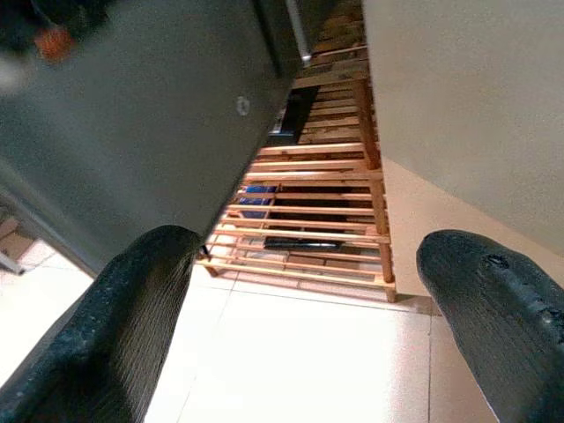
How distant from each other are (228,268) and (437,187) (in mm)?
668

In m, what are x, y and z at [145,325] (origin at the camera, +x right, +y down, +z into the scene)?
(-0.027, 0.023, 0.069)

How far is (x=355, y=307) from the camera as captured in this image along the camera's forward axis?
0.866m

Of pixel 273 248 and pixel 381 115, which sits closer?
pixel 381 115

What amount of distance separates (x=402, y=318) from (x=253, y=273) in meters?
0.418

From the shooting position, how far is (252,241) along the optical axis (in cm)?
104.9

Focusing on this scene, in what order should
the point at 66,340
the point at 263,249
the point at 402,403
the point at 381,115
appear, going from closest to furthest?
the point at 66,340, the point at 381,115, the point at 402,403, the point at 263,249

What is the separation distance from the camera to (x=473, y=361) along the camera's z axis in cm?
7.8

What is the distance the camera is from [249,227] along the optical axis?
0.883 m

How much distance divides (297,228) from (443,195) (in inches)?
15.42

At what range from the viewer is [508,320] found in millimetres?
66

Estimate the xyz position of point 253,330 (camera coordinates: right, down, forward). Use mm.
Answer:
(-76, 310, 904)

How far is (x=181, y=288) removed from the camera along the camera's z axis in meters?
0.091

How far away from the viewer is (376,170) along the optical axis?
1.846 feet

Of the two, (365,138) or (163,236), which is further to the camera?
(365,138)

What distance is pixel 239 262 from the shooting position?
1031mm

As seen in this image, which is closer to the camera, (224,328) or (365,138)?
(365,138)

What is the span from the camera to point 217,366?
2.849ft

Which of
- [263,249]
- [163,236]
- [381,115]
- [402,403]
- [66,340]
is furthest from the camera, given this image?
[263,249]

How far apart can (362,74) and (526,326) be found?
43.2 cm

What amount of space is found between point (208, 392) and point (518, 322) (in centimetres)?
90.0

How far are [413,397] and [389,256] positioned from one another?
284mm

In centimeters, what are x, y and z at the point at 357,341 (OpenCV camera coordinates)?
(16.9, 30.5, 81.4)
